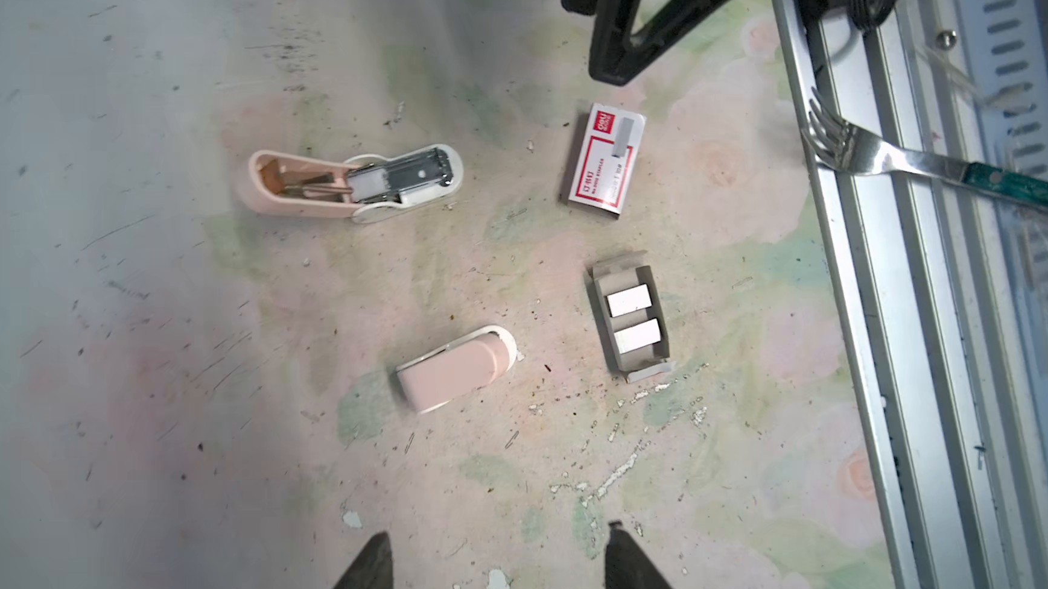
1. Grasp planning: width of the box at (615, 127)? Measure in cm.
3 cm
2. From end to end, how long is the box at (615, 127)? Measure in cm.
5 cm
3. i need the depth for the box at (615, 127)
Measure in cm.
22 cm
